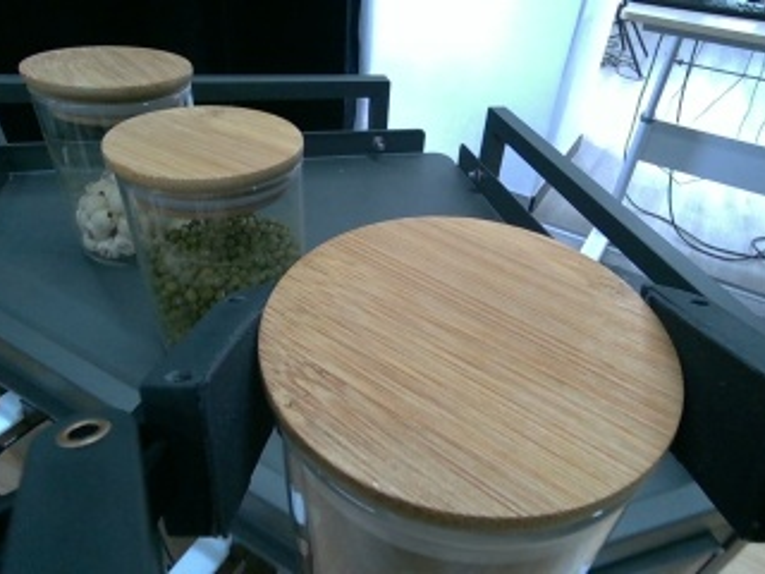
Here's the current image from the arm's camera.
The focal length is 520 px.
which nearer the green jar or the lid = The lid.
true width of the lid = 2.4 inches.
